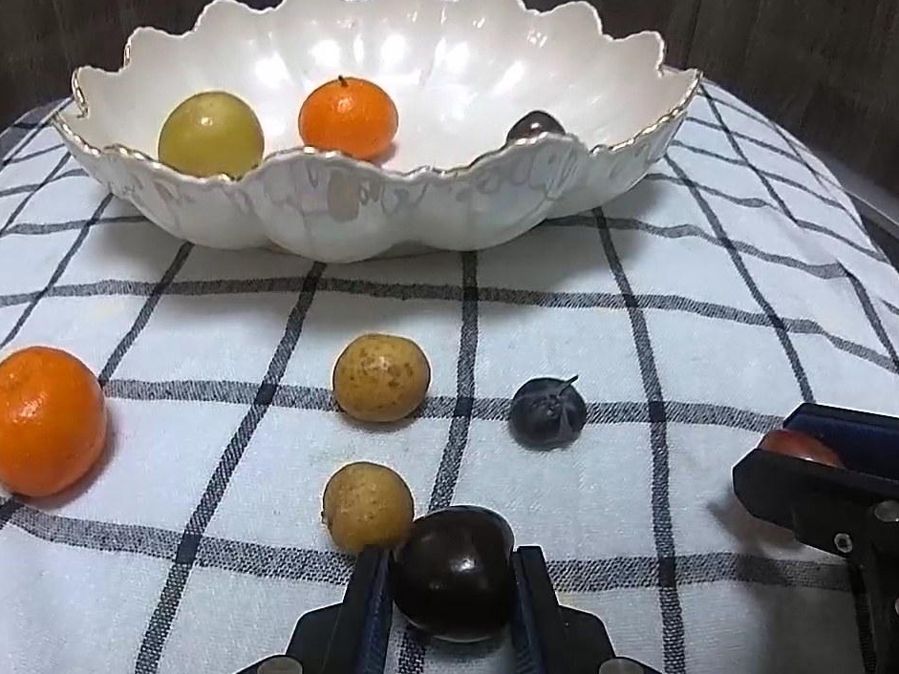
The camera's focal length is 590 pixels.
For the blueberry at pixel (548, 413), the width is 0.021 m.
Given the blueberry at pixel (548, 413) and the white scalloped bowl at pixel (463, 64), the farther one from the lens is the white scalloped bowl.
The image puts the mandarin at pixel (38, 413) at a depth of 0.129 m.
